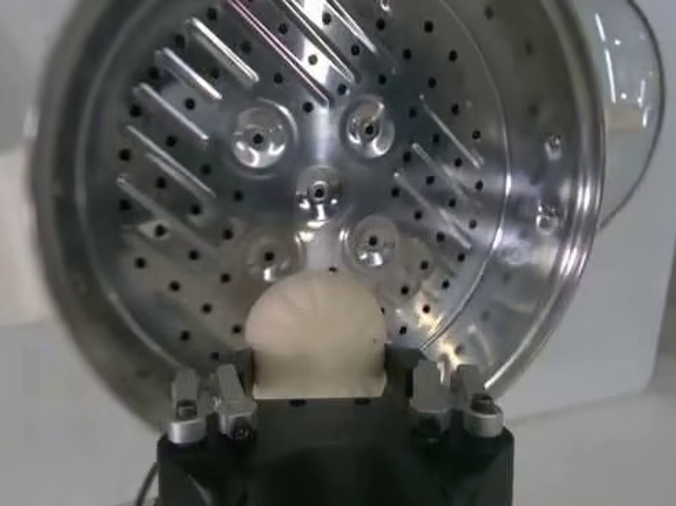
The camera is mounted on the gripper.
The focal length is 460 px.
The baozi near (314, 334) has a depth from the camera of 22.5 cm.
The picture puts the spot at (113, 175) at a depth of 24.7 cm.
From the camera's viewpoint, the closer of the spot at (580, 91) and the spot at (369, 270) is the spot at (580, 91).
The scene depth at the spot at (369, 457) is 13.9 cm.
